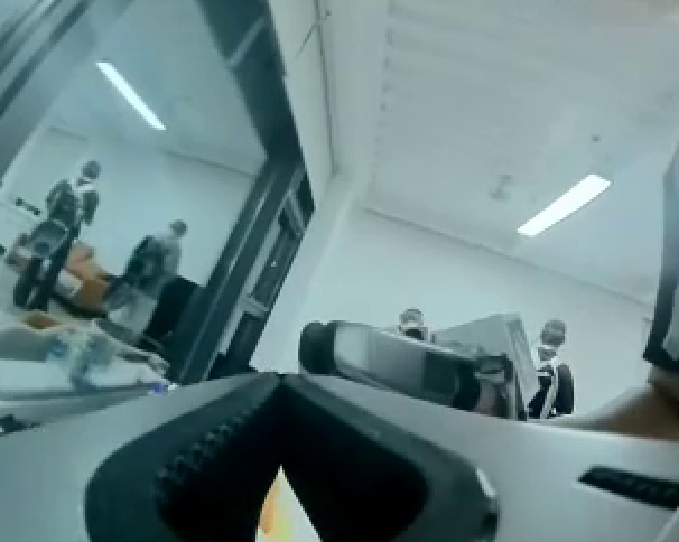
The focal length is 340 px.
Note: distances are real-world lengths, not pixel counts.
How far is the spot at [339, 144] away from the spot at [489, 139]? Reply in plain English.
From the spot at [339, 144] to the spot at [489, 139] it is 1227 millimetres.

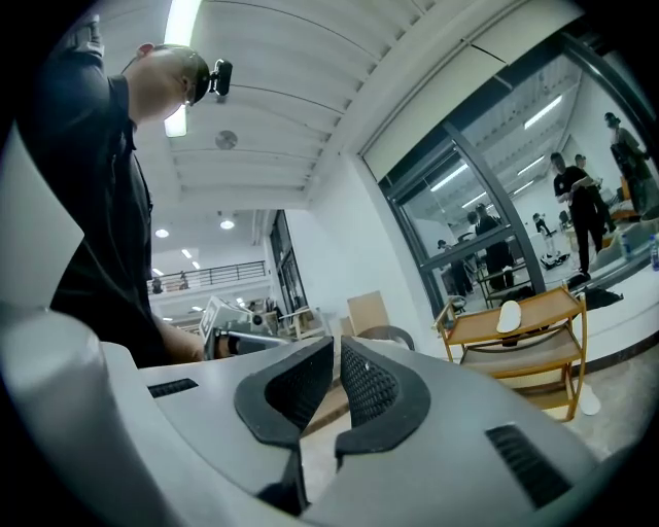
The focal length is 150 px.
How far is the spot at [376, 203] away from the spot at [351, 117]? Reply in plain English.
From the spot at [376, 203] to the spot at [351, 117] it is 1041 millimetres.

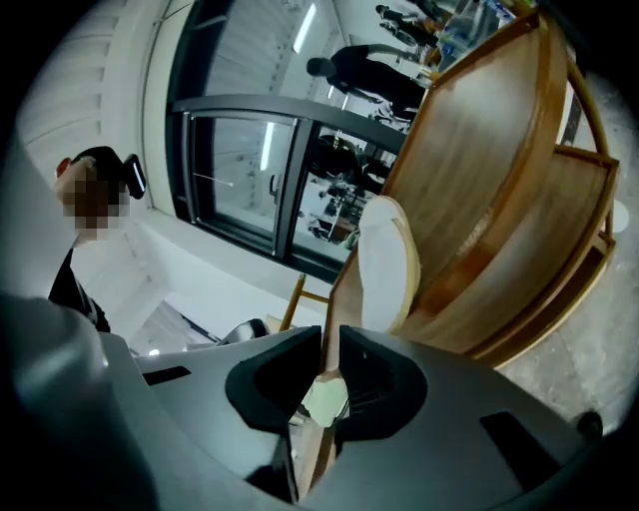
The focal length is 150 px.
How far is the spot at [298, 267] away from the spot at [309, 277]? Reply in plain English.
From the spot at [298, 267] to the spot at [309, 277] it is 109 millimetres.

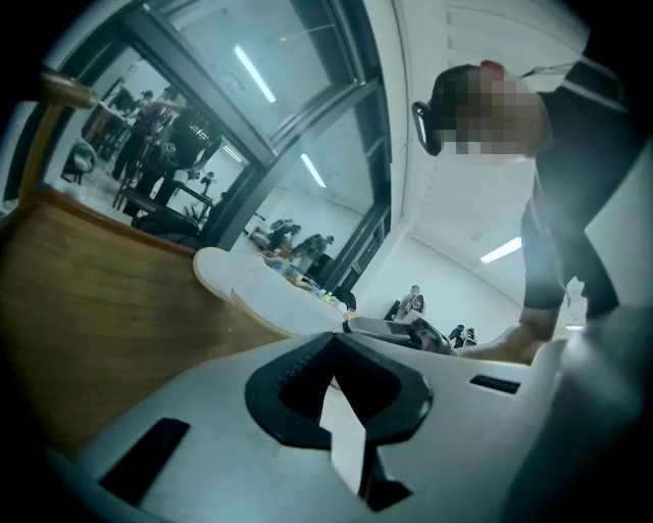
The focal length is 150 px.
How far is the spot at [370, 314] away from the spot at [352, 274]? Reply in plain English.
From the spot at [370, 314] to the spot at [352, 274] it is 1120 millimetres.

